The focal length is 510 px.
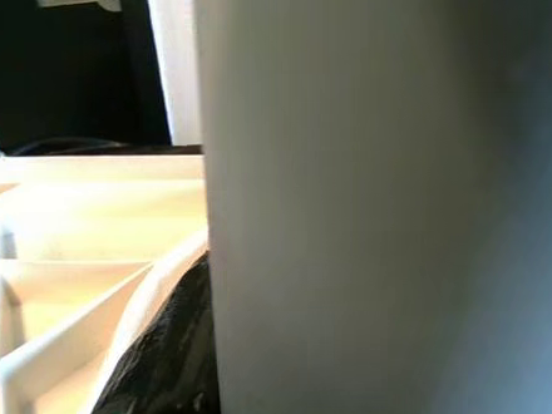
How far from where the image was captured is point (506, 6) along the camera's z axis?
0.127 ft

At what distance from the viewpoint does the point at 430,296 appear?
4.9 cm

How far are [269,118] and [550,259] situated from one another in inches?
1.19

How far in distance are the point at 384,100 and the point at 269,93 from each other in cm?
1.1

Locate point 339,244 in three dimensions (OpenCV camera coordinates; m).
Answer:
(0.006, 0.004, 0.050)

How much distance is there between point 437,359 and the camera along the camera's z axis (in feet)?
0.17

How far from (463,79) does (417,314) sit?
24 millimetres

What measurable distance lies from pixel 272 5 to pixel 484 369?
4.3 cm

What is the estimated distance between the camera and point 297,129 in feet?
0.15

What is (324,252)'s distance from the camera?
5.1cm

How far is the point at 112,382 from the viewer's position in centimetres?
6.5

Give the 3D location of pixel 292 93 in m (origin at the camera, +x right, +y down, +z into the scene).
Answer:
(0.002, -0.010, 0.046)

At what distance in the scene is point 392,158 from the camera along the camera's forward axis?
0.148ft

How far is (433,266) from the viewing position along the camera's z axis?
0.158ft

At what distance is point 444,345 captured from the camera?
52 mm

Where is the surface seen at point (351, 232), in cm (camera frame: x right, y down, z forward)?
(0.7, 0.3, 4.9)

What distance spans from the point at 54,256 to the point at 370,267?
1.108 ft
